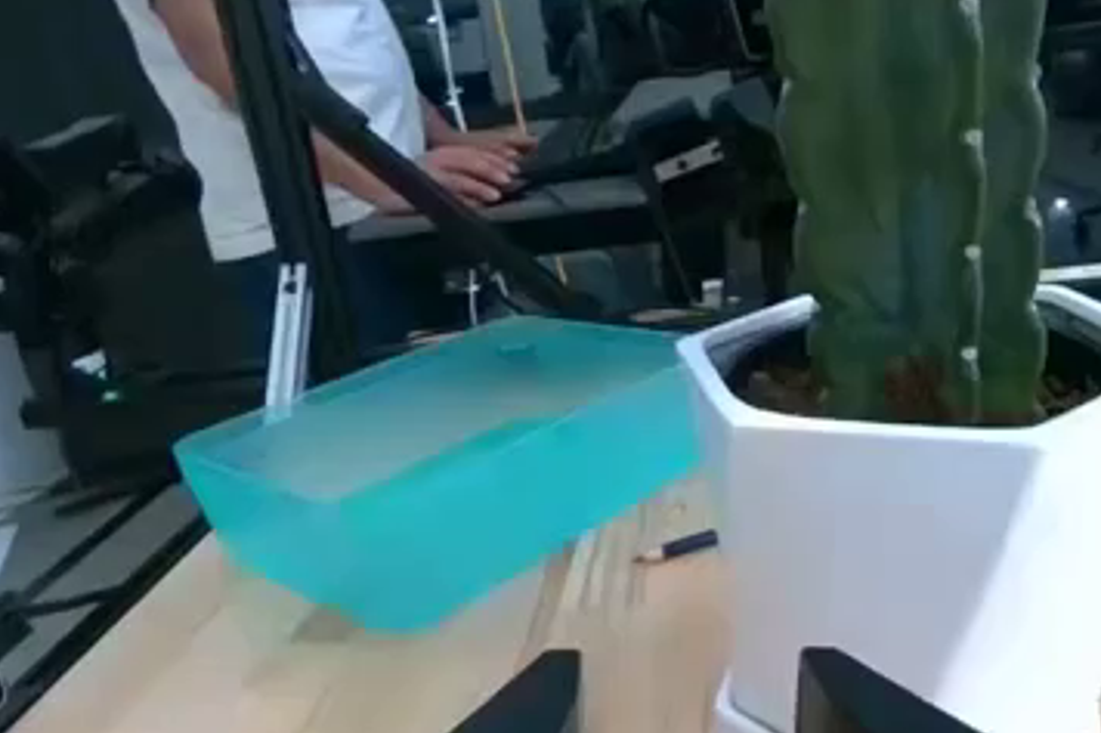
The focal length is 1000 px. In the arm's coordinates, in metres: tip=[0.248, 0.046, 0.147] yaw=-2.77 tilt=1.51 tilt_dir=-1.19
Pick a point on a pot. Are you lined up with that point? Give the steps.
Pot: at (963, 548)
Going straight down, the gripper lands: below the picture
Gap right in the picture ≈ 0.070 m
Gap up in the picture ≈ 0.128 m
Picture right, in the arm's axes = (cos(yaw), sin(yaw)) = (cos(-2.77), sin(-2.77)) = (-0.932, -0.363)
Picture up, in the arm's axes = (-sin(yaw), cos(yaw)) = (0.363, -0.932)
Move = gap right × picture right + gap up × picture up = 0.070 × (-0.932, -0.363) + 0.128 × (0.363, -0.932) = (-0.019, -0.145) m
New position = tip + move = (0.248, 0.046) + (-0.019, -0.145) = (0.229, -0.099) m
Length of the move = √((-0.019)² + (-0.145)²) = 0.146 m
Lined up (within 0.02 m)? 0.146 ≥ 0.02, so no
